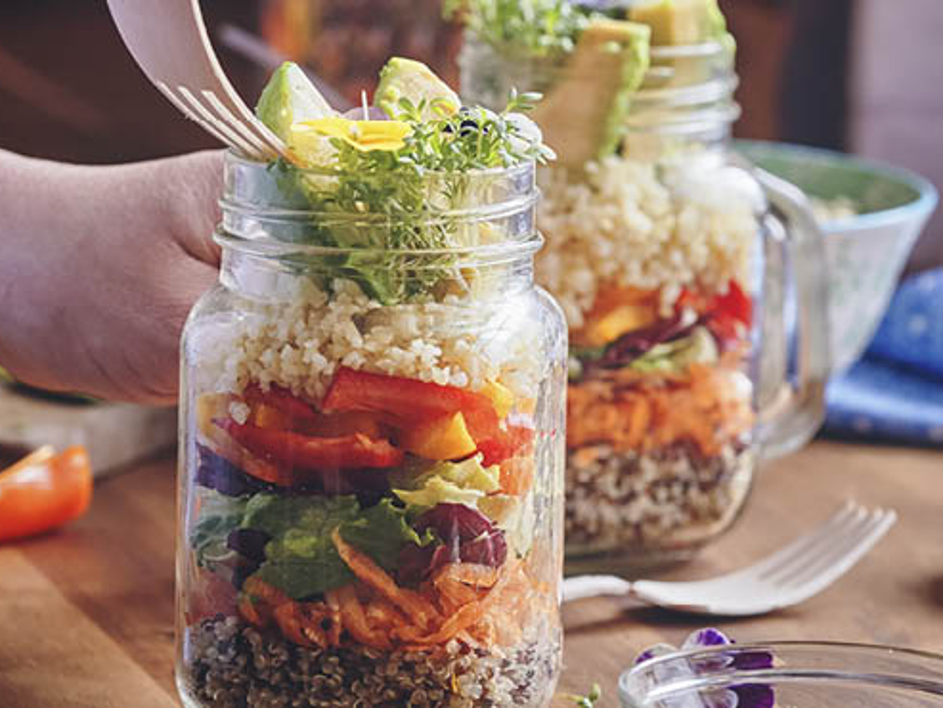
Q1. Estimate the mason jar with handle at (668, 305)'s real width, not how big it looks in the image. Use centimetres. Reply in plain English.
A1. The mason jar with handle at (668, 305) is approximately 6.6 centimetres in width.

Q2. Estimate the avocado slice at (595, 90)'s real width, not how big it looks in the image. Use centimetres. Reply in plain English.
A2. The avocado slice at (595, 90) is approximately 1.9 centimetres in width.

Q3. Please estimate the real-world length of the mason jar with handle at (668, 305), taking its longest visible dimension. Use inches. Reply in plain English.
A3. Measured along its longest side, the mason jar with handle at (668, 305) is about 5.1 inches.

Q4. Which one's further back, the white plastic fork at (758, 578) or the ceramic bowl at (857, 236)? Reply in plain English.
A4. Comparing how far the white plastic fork at (758, 578) and the ceramic bowl at (857, 236) are from the camera, the farther is the ceramic bowl.

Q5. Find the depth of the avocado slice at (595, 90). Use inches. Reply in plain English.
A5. Along the camera's viewing axis, the avocado slice at (595, 90) is 24.9 inches out.

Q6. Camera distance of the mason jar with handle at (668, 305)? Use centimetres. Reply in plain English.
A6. The camera is separated from the mason jar with handle at (668, 305) by 63.9 centimetres.

